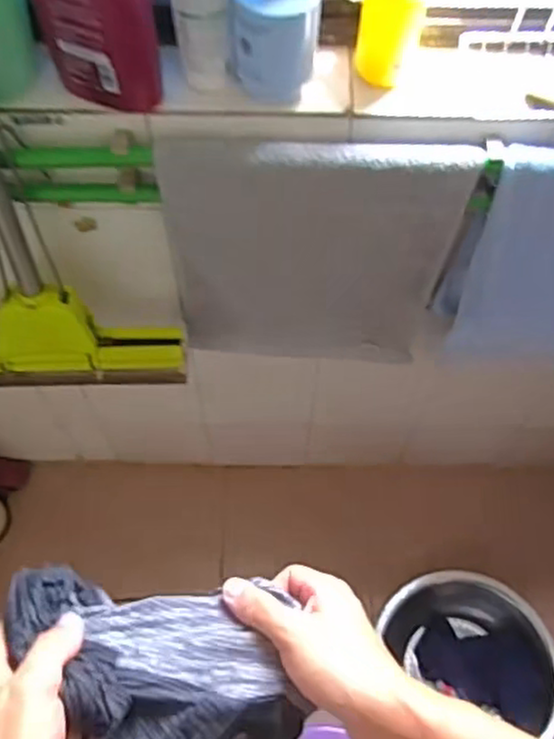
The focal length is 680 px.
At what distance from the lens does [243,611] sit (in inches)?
17.62

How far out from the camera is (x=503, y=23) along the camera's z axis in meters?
0.655

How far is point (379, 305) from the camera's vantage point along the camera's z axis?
0.900m

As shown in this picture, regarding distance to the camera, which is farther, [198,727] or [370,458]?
[370,458]

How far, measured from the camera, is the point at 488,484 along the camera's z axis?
1.483 m

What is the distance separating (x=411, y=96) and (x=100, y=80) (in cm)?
29.6

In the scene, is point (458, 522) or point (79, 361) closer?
point (79, 361)

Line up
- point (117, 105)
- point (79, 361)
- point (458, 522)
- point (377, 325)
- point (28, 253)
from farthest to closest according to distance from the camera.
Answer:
point (458, 522)
point (377, 325)
point (79, 361)
point (28, 253)
point (117, 105)

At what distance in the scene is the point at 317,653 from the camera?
0.407 metres

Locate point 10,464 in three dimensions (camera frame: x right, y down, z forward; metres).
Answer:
(-0.558, 0.199, 1.431)

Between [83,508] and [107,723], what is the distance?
3.814ft

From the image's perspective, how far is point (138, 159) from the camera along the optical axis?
2.288 feet

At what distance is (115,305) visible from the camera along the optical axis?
3.567 feet

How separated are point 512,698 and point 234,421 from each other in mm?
704

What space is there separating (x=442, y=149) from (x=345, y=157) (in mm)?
94

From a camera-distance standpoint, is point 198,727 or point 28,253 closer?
point 198,727

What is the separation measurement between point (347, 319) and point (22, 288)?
41.1 centimetres

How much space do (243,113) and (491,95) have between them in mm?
249

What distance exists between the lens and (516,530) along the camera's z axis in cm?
147.2

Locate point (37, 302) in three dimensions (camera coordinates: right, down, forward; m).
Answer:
(-0.270, -0.076, 0.769)

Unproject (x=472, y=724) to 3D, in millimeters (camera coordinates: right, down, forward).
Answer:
(107, 193, 374)

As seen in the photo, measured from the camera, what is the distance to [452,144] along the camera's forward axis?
2.210 ft

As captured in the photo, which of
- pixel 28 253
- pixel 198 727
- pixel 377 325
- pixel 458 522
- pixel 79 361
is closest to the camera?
pixel 198 727
